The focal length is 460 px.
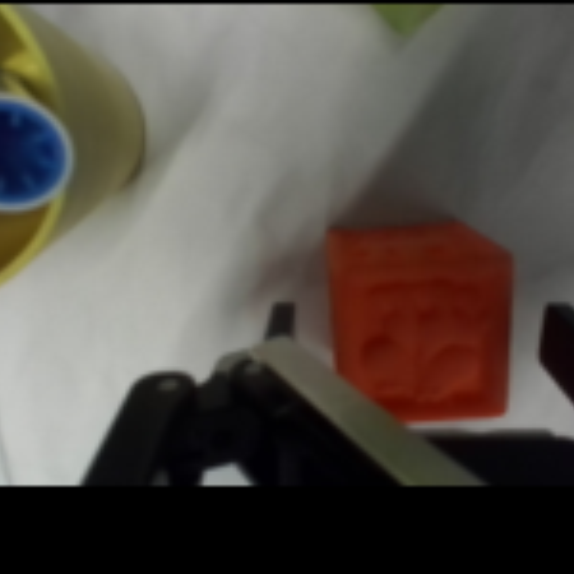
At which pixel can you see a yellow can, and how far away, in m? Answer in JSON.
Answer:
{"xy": [97, 132], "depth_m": 0.120}

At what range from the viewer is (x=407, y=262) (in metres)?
0.144

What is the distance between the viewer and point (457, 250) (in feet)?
0.489

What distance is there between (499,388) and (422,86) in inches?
4.41

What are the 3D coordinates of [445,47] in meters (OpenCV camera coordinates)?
(0.059, -0.089, 0.161)

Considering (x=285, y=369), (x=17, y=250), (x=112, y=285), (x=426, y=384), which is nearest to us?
(x=285, y=369)

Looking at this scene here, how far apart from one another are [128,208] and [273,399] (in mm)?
117

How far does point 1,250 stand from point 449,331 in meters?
0.133

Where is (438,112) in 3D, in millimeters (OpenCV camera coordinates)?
(58, -67, 169)

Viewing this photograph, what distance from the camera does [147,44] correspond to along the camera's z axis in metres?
0.167

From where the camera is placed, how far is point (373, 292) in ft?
0.471

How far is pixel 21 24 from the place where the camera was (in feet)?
0.310

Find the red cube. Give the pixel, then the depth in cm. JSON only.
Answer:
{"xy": [419, 319], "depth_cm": 14.5}

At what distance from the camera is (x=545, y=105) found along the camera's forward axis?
0.165 m

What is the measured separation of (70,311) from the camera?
20.2 centimetres

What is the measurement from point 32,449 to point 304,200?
16.6 cm

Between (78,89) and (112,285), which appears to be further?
(112,285)

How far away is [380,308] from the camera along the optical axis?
0.145 meters

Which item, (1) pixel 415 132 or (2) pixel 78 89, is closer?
(2) pixel 78 89
